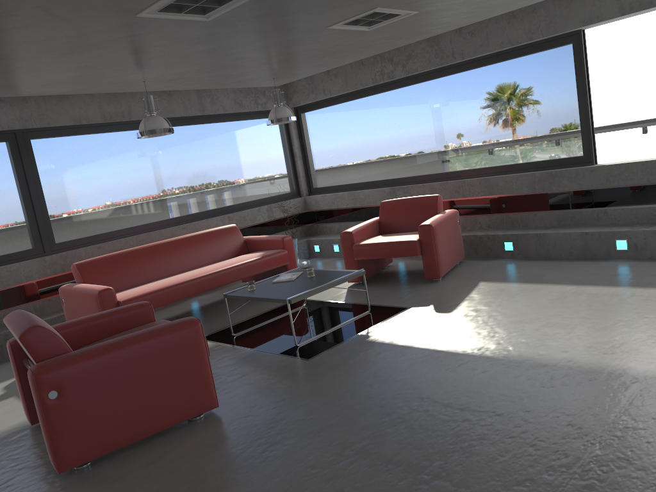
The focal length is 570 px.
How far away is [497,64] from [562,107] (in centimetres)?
99

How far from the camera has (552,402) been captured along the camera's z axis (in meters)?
3.19

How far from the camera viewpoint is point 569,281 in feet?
18.0

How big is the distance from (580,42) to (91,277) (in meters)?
5.96

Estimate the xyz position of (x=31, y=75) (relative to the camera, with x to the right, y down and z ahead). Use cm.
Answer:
(-251, -144, 480)

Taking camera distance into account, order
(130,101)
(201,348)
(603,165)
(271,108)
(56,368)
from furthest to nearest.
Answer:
(271,108), (130,101), (603,165), (201,348), (56,368)

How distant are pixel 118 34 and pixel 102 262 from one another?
3095 millimetres

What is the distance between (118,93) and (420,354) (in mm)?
5379

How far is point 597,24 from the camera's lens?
6.09m

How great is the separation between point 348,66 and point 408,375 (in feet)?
18.7

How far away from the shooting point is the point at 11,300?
642 centimetres

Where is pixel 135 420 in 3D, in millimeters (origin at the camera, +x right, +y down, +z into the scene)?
(-1176, 1066, 3470)

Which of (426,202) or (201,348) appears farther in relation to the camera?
(426,202)

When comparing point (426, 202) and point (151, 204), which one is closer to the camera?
point (426, 202)

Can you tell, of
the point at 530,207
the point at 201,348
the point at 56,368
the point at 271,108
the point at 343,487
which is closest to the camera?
the point at 343,487

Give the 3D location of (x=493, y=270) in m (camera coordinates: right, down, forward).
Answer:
(1.87, 0.27, 6.43)

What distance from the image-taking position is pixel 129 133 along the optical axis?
7.60m

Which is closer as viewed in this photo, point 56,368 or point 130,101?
point 56,368

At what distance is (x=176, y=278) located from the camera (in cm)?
627

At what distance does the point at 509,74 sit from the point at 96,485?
6.20 metres

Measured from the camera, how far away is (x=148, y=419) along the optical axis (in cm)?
352

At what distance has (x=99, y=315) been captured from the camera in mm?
4318

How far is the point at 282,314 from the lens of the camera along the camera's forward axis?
6.08 meters
